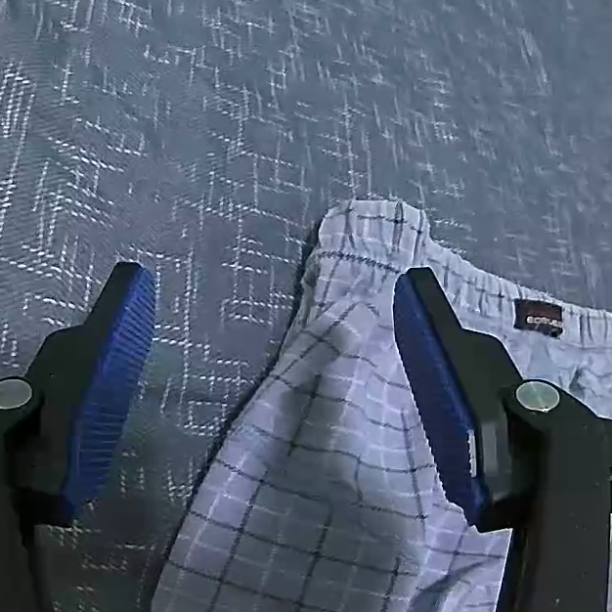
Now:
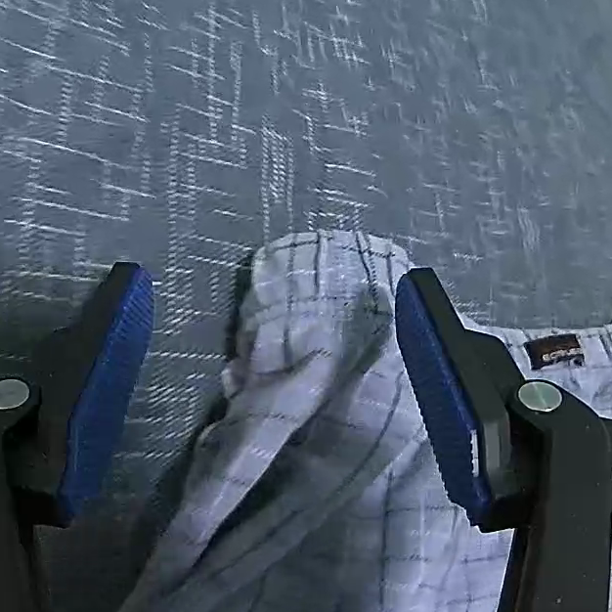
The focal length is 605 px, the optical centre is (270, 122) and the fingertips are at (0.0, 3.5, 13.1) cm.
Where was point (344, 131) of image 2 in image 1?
[446, 195]
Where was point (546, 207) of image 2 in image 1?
[607, 252]
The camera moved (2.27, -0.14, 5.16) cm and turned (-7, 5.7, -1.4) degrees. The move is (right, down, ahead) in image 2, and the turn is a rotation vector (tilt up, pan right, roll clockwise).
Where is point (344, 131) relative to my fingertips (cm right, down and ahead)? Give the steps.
Same point in image 1: (446, 195)
Lens distortion: too large to triangulate
Depth by eye: about 18.8 cm
Right of the camera = (x - centre x) * depth / focal length = (344 - 270) * 18.8 / 605 = 2.3 cm
Down from the camera = (y - centre y) * depth / focal length = (131 - 122) * 18.8 / 605 = 0.3 cm
From the fingertips = (right, down, depth) - fingertips = (2.3, 0.3, 18.8) - (0.0, 3.5, 13.1) = (2.3, -3.2, 5.7) cm
Between the fingers? no
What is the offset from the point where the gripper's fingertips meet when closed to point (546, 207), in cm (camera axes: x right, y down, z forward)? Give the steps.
Same point in image 1: (607, 252)
Lens distortion: too large to triangulate
Depth by eye: about 26.3 cm
Right of the camera: about 13.1 cm
Down from the camera: about 4.0 cm
From the fingertips = (right, down, depth) - fingertips = (13.1, 4.0, 26.3) - (0.0, 3.5, 13.1) = (13.1, 0.5, 13.2) cm
Between the fingers? no
